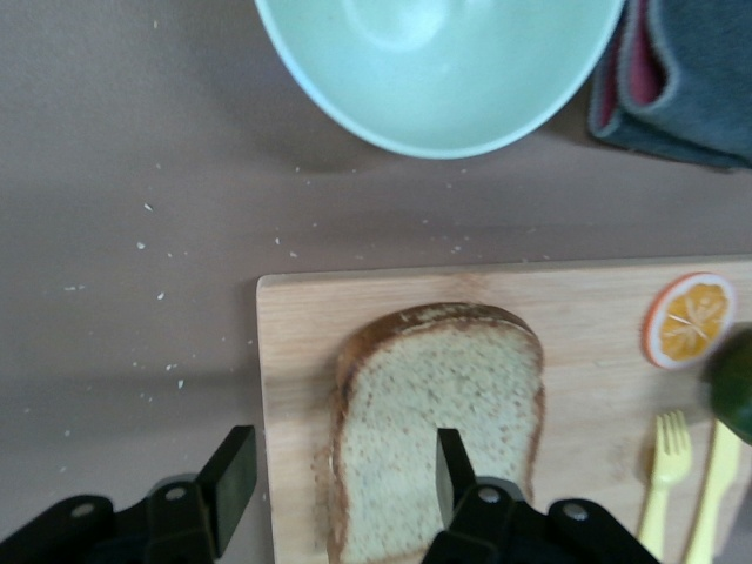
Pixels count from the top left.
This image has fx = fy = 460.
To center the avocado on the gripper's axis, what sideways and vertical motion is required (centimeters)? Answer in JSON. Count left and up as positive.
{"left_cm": -21, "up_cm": 0}
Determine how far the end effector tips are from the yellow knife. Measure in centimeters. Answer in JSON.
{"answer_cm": 28}
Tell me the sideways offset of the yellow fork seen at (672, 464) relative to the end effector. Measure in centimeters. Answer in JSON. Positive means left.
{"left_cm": -19}
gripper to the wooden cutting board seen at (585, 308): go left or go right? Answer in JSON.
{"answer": "right"}
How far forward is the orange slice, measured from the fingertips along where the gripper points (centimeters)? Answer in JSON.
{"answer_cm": 9}
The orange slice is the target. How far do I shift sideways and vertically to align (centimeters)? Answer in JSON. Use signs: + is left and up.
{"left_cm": -18, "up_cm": 3}
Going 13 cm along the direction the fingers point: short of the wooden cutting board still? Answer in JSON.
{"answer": false}
